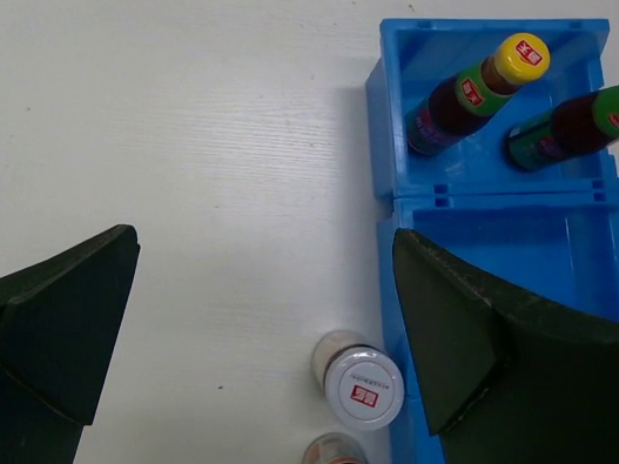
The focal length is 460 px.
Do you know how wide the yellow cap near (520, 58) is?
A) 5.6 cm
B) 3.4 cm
B
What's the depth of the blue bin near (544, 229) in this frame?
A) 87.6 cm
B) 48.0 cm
B
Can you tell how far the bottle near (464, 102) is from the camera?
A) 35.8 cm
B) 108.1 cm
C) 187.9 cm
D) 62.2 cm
A
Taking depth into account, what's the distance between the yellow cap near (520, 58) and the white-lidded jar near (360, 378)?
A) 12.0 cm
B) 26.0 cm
B
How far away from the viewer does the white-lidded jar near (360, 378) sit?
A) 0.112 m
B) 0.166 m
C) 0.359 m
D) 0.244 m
C
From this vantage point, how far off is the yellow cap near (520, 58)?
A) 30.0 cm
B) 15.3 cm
A
